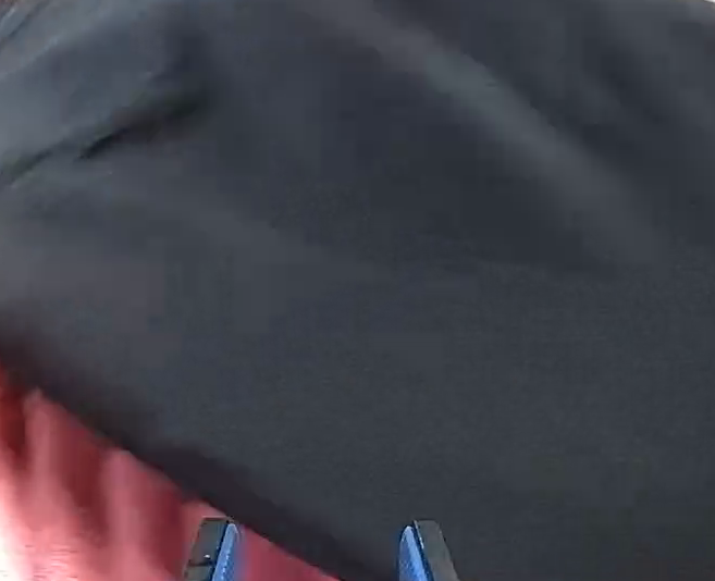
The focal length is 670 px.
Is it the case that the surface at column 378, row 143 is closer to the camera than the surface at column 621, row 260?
No.
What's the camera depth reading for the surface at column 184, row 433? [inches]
7.5 in.
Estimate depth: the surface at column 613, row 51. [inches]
8.8 in.
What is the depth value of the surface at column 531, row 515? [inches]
6.5 in.
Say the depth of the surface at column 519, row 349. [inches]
7.4 in.
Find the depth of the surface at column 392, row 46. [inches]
9.5 in.
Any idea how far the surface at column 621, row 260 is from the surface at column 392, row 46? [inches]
4.5 in.
